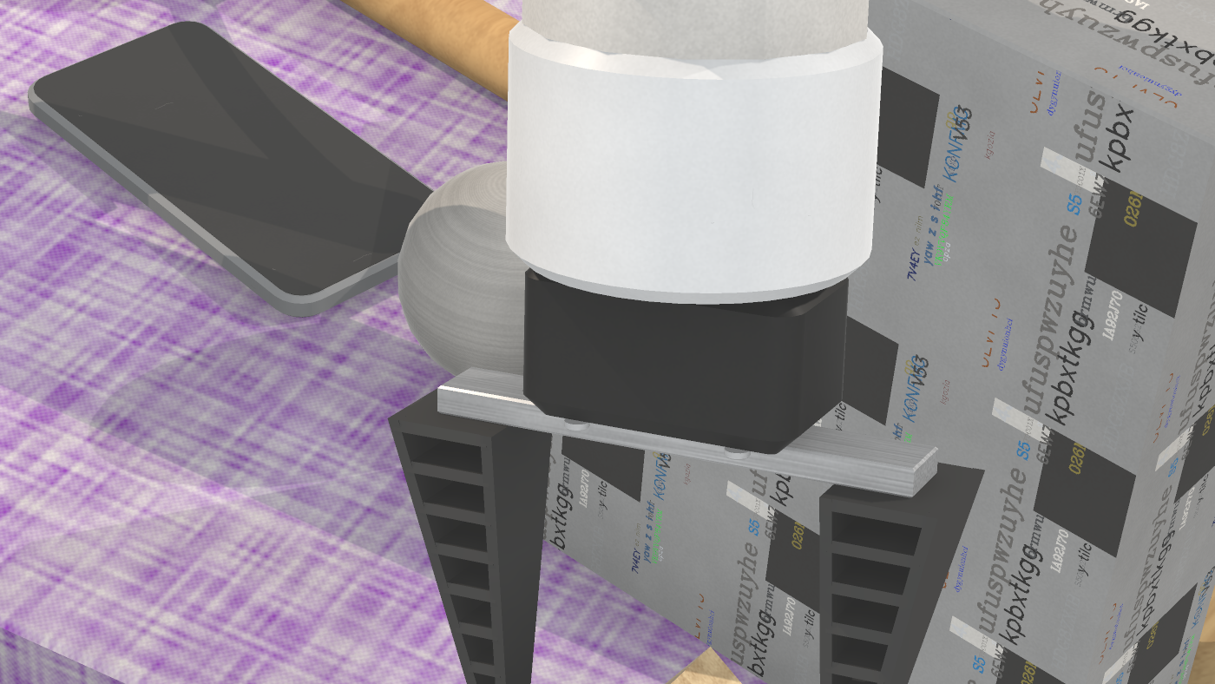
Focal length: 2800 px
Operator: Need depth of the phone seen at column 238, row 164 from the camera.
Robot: 88.5 cm
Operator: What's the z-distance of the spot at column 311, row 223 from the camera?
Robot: 86.4 cm
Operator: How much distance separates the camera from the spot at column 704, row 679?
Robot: 58.5 cm
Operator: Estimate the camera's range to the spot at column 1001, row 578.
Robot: 65.6 cm
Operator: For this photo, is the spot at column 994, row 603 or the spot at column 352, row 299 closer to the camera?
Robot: The spot at column 994, row 603
